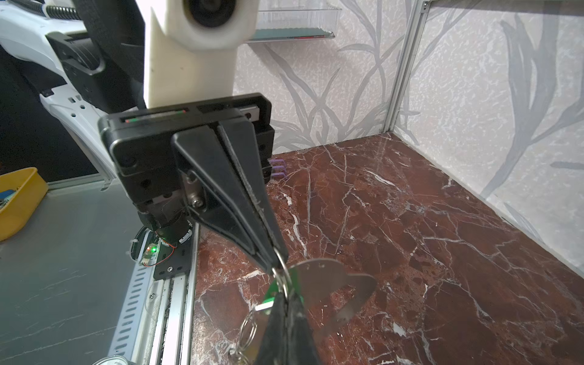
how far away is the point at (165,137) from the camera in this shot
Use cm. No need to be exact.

11

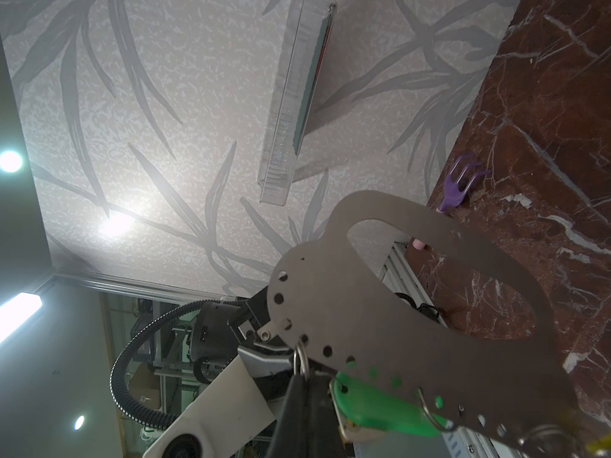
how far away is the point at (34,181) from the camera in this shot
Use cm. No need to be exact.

65

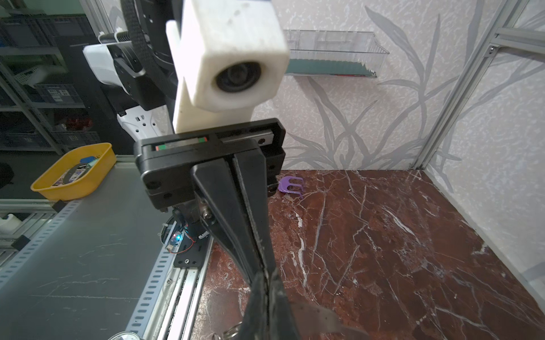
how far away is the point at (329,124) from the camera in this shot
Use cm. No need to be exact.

68

